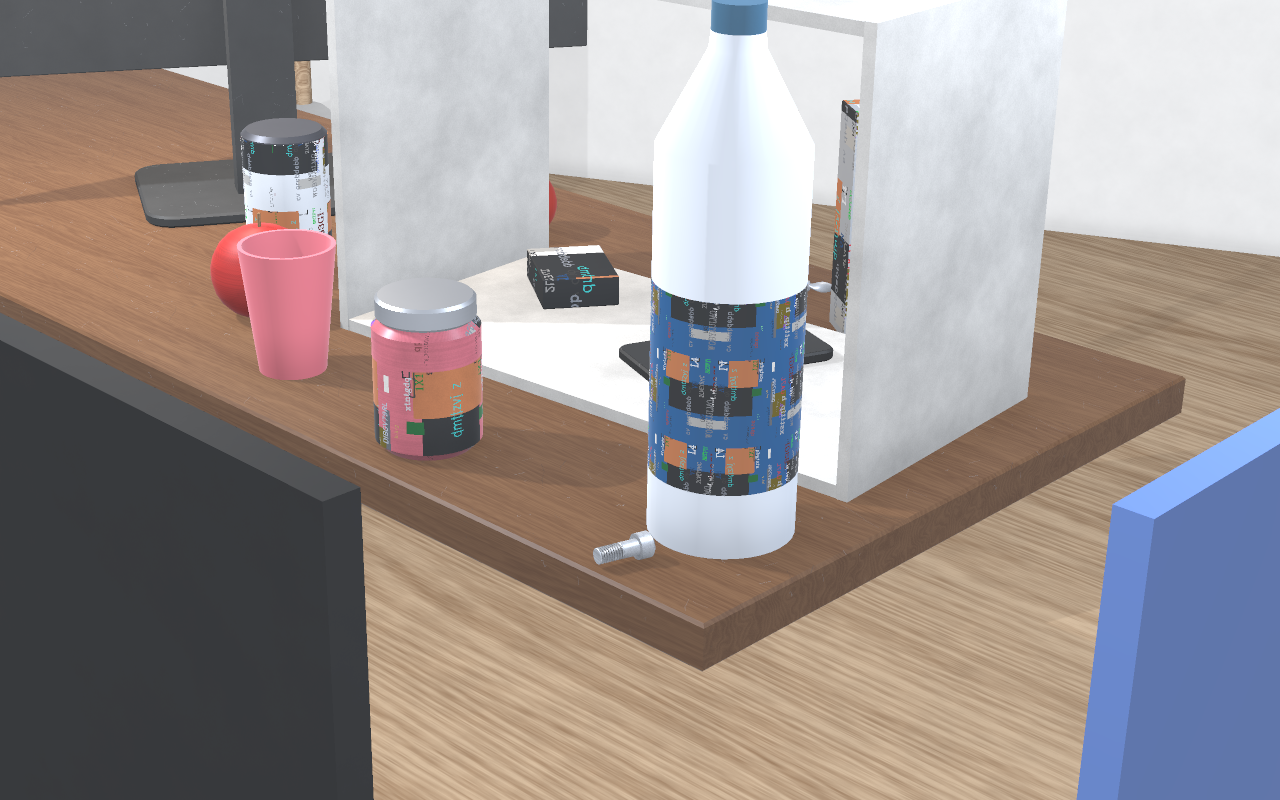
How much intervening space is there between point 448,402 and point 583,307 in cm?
27.8

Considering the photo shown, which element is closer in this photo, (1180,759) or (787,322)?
(1180,759)

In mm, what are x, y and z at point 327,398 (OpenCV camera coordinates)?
(-212, -1, 1329)

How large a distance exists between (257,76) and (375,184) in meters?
0.32

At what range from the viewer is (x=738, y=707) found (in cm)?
220.6

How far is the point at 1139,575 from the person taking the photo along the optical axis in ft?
2.73

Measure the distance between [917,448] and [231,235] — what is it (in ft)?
1.77

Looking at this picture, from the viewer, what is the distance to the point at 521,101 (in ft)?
5.03

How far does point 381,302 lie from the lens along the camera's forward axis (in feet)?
3.97

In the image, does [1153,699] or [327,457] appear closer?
[1153,699]

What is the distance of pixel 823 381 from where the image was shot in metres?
1.35

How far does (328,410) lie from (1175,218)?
2.77 m

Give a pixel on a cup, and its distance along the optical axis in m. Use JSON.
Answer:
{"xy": [289, 299], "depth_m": 1.329}

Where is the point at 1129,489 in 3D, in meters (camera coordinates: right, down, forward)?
(0.689, 0.126, 2.756)

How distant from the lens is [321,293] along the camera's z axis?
1340 millimetres

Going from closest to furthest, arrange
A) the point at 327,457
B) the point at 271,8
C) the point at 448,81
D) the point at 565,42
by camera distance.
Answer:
the point at 327,457
the point at 448,81
the point at 271,8
the point at 565,42

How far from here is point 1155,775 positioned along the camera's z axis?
2.944 ft

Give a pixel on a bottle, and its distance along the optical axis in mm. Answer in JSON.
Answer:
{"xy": [728, 299], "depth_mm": 1060}

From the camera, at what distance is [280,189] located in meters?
1.49
